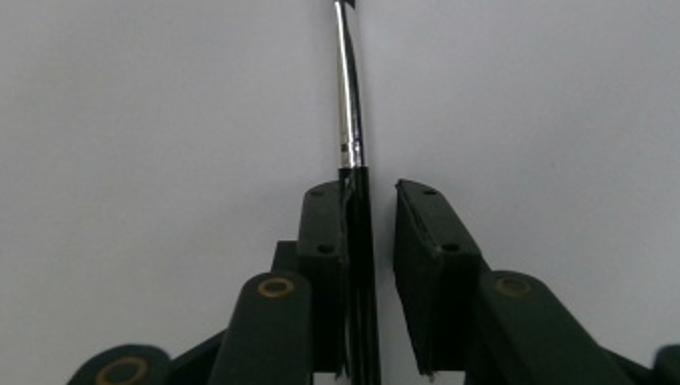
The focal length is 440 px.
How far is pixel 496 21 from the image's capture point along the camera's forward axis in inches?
4.44

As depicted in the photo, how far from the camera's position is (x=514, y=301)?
0.067 meters

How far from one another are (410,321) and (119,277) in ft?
0.245

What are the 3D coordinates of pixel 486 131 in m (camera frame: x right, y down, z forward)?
(0.037, -0.016, 0.112)

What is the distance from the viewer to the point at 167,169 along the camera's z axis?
4.37 inches

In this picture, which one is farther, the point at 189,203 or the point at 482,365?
the point at 189,203

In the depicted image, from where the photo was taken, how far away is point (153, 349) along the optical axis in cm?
6.0

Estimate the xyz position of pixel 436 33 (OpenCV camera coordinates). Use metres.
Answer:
(0.025, -0.041, 0.113)

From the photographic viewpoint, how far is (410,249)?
0.276 feet

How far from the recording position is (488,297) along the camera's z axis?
0.225 feet

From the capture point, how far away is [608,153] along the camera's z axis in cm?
11.2

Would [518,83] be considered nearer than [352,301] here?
No

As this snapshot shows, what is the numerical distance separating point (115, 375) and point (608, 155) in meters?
0.117

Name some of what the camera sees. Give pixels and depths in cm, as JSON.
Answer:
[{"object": "brush", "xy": [350, 95], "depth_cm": 11.1}]

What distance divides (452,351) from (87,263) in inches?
3.61

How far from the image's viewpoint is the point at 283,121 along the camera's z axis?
0.112 meters

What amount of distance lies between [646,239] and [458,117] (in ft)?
0.185
